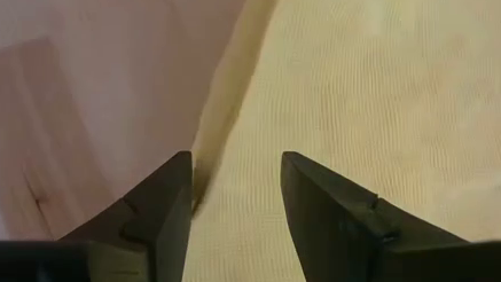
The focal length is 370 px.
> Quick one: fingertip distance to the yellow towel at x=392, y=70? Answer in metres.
Roughly 0.112 m.
